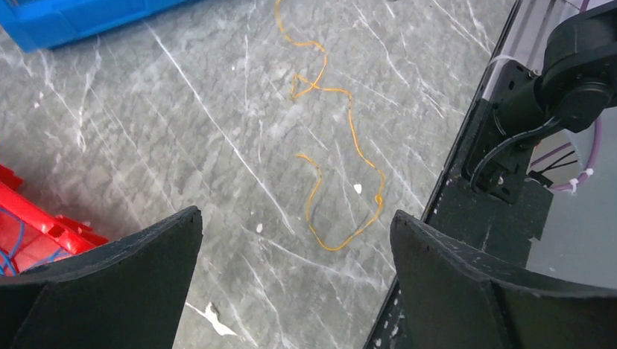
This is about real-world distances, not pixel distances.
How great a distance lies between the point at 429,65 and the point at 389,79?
0.217 feet

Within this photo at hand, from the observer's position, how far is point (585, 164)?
0.402 m

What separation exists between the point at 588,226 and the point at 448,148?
0.190 m

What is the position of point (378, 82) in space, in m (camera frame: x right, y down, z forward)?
(0.083, -0.108, 0.378)

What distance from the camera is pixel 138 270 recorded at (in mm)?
93

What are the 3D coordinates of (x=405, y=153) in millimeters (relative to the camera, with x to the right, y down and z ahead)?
(107, -23, 354)

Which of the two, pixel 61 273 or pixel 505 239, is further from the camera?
pixel 505 239

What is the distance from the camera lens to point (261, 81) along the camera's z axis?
344 millimetres

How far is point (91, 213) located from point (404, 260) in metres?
0.261

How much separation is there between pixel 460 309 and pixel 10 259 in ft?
1.022

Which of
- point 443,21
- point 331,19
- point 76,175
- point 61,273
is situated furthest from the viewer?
point 443,21

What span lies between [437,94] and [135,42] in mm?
342

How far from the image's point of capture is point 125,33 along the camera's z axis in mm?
327

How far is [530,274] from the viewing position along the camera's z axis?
0.077 m

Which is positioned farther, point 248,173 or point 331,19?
point 331,19

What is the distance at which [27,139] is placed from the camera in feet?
0.901

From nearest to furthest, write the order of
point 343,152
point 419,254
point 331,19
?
point 419,254 < point 343,152 < point 331,19

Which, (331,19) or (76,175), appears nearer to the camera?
(76,175)

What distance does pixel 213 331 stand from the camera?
258mm

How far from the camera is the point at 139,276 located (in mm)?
93

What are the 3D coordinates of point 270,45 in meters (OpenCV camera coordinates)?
(-0.043, -0.145, 0.361)

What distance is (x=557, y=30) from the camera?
0.975ft

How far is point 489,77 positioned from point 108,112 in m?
0.445
